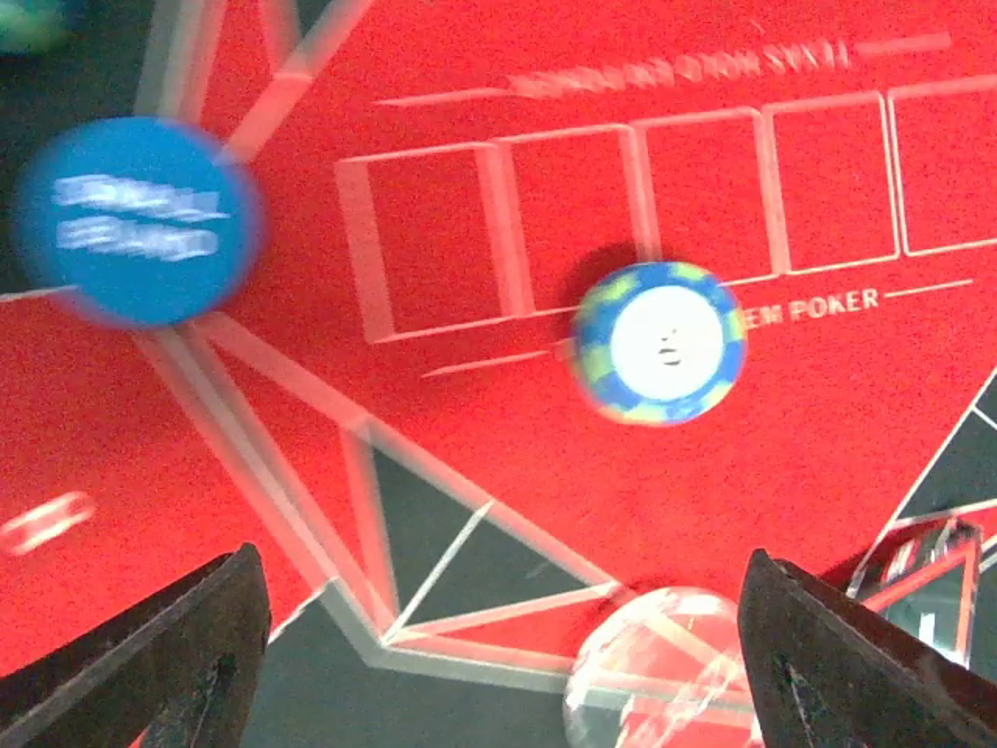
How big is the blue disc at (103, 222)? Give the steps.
Actual size ≈ 5.6 cm
Edge pixels: (14, 222), (259, 222)
Size in the image = 259 - 14 = 245 px
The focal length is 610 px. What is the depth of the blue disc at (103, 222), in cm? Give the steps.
Distance = focal length · actual size / size in the image = 610 · 5.6 / 245 = 13.9 cm
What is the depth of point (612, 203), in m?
0.161
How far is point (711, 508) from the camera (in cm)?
16.9
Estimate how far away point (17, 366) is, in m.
0.145
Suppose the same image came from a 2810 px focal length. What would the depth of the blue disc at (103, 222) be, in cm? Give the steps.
Distance = focal length · actual size / size in the image = 2810 · 5.6 / 245 = 64.2 cm
